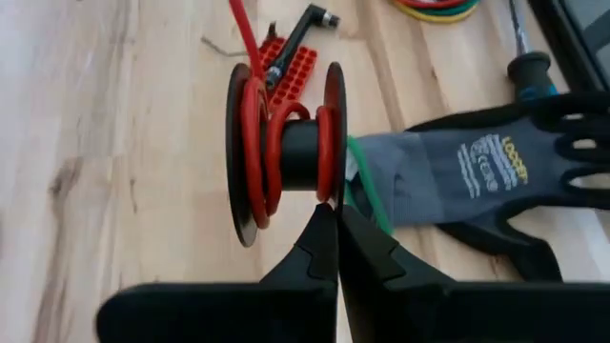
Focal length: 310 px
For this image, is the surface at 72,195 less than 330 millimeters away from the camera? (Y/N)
Y
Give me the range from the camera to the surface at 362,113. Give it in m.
around 0.258 meters
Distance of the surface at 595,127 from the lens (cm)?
around 22.2 centimeters
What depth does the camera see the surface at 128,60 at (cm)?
around 24.4 centimeters
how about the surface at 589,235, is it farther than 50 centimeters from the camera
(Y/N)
N
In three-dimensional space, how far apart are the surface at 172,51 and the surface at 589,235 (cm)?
around 37.1 centimeters
